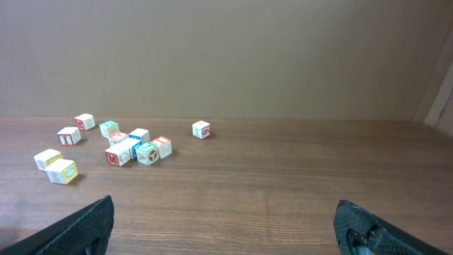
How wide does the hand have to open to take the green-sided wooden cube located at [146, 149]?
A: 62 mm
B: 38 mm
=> B
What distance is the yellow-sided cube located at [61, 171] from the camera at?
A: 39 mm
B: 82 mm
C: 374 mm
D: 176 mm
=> C
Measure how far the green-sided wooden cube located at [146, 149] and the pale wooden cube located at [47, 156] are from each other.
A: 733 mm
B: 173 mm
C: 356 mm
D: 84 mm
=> B
